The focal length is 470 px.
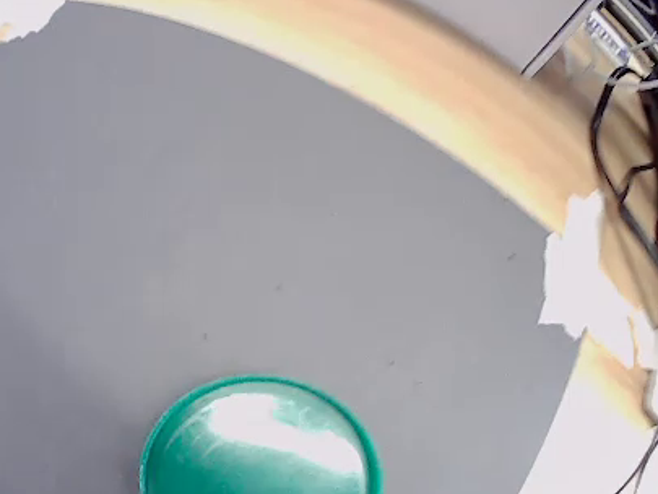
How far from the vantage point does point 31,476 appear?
0.119 meters

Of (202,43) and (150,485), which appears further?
(202,43)

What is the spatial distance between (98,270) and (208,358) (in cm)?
5.3

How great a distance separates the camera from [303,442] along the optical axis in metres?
0.145

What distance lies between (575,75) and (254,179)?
24.9cm

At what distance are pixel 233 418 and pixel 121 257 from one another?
70 mm

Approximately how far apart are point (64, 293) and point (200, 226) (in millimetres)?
60

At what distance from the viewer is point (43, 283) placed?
0.144 m

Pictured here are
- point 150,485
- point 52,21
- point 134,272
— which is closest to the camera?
point 150,485

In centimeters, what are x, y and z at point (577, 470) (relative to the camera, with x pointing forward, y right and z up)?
(16.5, 13.0, -10.8)

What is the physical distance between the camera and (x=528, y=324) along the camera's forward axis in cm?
17.9

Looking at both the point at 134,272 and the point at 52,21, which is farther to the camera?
the point at 52,21

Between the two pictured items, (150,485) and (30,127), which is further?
(30,127)

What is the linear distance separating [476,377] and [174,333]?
11.5 centimetres

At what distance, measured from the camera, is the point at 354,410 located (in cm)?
15.5

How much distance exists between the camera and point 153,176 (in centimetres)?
16.5

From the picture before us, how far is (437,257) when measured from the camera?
0.178 meters

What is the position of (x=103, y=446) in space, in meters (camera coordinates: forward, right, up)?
(0.132, -0.080, -0.070)

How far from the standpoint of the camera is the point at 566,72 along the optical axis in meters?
0.245

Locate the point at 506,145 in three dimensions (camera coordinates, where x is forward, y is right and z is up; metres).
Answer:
(0.204, 0.088, 0.052)

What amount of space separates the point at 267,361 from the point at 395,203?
78mm

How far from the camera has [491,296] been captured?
0.179m

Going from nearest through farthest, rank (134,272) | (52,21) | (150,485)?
1. (150,485)
2. (134,272)
3. (52,21)
